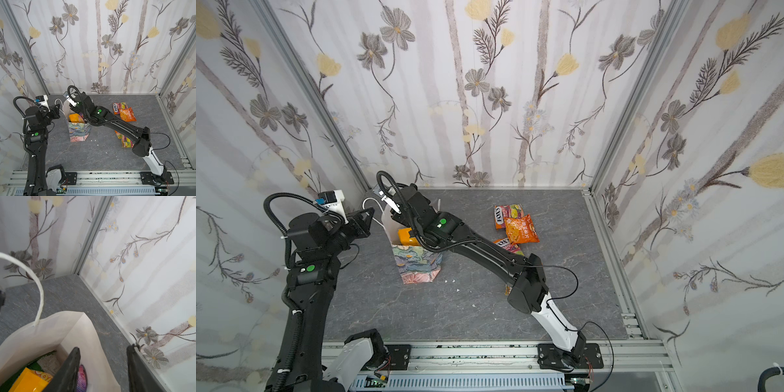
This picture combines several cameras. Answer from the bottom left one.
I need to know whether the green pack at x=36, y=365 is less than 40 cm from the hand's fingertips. yes
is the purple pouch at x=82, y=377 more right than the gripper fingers no
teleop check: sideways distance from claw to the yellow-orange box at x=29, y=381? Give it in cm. About 10.5 cm left.
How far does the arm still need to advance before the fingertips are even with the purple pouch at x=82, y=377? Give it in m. Around 0.070 m forward.
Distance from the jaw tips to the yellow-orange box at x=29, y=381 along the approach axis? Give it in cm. 2.7 cm.
